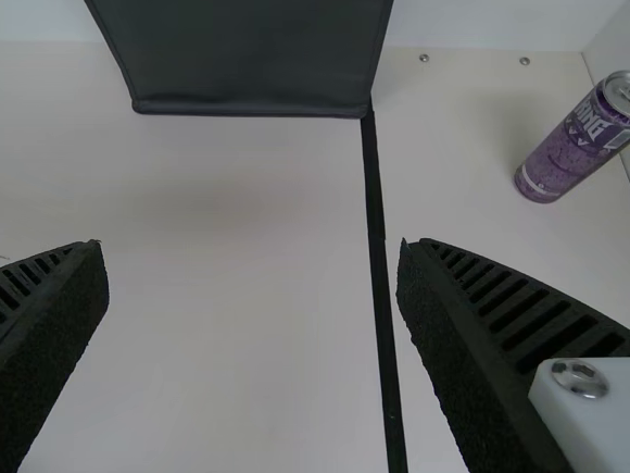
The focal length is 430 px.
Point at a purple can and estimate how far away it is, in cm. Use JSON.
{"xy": [576, 144], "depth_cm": 40.7}
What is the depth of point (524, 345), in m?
0.074
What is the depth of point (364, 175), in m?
0.507
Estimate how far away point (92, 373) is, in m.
0.408
